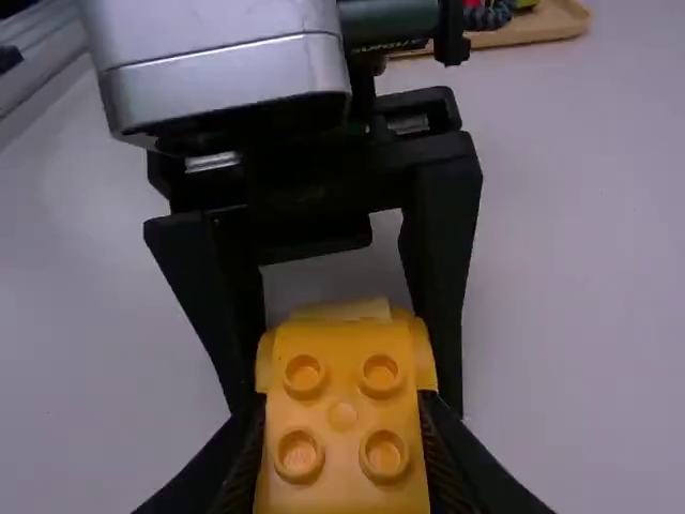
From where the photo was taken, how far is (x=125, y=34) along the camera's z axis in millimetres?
67

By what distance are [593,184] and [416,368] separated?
17.8cm

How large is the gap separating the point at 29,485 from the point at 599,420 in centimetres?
19.1

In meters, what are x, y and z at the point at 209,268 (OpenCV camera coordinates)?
(-0.039, 0.002, 0.121)

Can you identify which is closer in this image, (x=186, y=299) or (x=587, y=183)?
(x=186, y=299)

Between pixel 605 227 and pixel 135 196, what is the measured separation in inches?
10.16

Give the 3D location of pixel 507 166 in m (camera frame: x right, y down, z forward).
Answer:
(0.092, -0.054, 0.235)

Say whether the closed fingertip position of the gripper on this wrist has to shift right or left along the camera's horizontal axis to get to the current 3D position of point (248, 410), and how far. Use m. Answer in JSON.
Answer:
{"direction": "left", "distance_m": 0.019}

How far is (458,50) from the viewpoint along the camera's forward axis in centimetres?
9.9

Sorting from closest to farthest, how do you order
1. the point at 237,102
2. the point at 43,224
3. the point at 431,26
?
the point at 237,102 < the point at 431,26 < the point at 43,224

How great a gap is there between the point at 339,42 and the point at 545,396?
0.425ft

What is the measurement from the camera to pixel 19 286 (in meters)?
0.21

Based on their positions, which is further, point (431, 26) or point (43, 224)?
point (43, 224)

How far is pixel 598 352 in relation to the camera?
151mm

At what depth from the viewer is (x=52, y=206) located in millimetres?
258

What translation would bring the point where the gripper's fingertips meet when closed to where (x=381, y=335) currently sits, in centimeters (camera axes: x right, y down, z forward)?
(0.8, -1.8, 0.1)

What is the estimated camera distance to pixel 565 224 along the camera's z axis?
19.8cm

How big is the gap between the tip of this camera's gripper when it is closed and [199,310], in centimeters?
5.5

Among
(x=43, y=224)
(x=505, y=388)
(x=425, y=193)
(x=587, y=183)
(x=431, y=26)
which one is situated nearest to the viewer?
(x=431, y=26)

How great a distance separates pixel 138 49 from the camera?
0.221 feet

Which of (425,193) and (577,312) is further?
(577,312)

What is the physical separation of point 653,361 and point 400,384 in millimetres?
115

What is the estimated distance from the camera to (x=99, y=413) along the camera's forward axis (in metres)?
0.16

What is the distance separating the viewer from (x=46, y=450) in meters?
0.15

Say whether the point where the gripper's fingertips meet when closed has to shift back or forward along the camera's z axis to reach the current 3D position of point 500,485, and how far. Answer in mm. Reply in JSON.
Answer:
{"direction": "back", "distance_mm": 39}

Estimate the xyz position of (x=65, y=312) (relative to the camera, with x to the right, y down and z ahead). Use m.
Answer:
(-0.130, 0.023, 0.194)

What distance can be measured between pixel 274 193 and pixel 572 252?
0.14m
